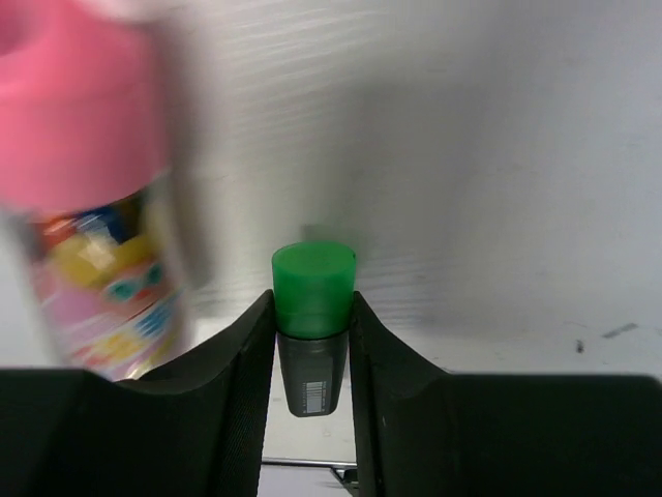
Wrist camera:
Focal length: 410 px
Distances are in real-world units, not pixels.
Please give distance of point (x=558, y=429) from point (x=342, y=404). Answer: 0.221 m.
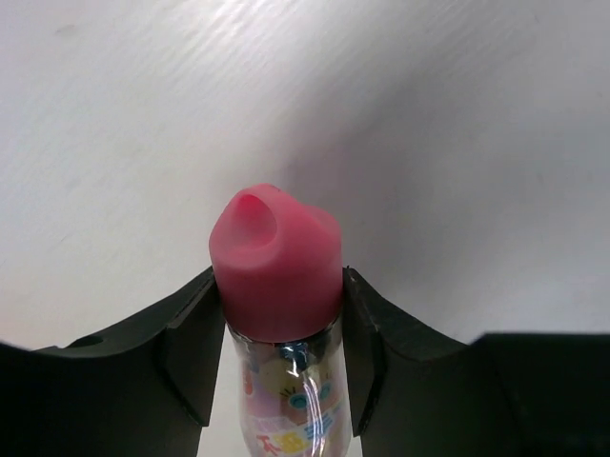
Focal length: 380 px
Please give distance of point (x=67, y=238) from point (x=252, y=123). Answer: 0.129 m.
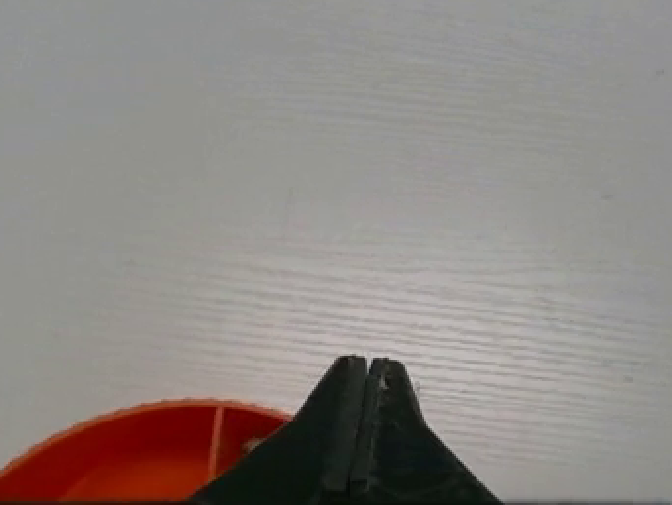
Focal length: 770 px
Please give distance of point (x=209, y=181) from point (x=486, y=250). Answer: 0.118 m.
